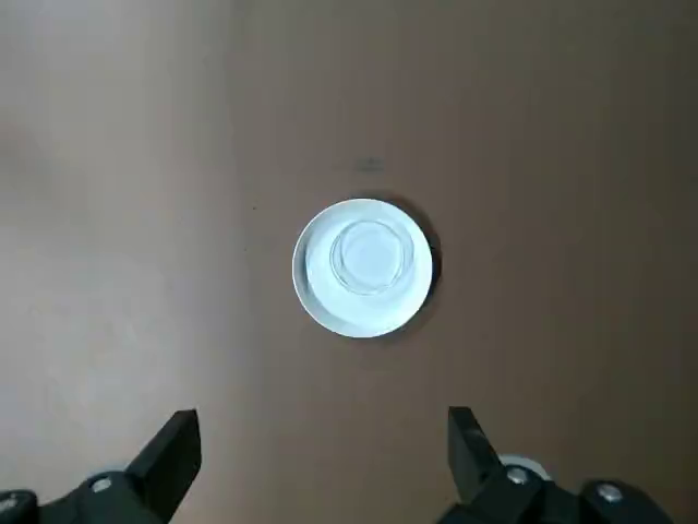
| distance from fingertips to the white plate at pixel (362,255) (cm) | 42.0 |
